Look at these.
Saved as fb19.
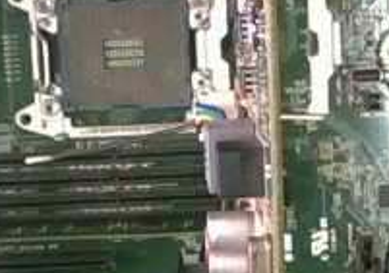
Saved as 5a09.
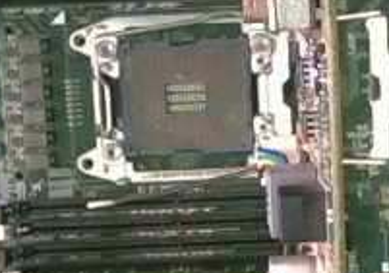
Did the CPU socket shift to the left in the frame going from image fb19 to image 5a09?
no

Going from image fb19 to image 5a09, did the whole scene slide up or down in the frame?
down

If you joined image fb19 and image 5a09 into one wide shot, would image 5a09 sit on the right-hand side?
no

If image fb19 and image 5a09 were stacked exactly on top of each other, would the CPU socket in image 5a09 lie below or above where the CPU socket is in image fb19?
below

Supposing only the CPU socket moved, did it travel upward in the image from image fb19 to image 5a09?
no

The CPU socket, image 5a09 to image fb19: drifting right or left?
left

